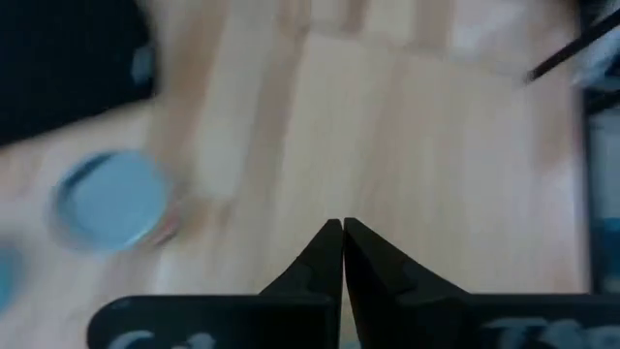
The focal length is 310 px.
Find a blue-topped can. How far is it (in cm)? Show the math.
Location: (109, 202)
Opposite edges: (89, 159), (132, 244)
Apparent size = √((132 - 89)² + (244 - 159)²) = 95 px
Physical size ≈ 6.1 cm
Depth = focal length × physical size / apparent size = 310 × 6.1 / 95 = 19.9 cm
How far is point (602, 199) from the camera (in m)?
0.295
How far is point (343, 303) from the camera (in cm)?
20.3
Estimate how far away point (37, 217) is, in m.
0.236
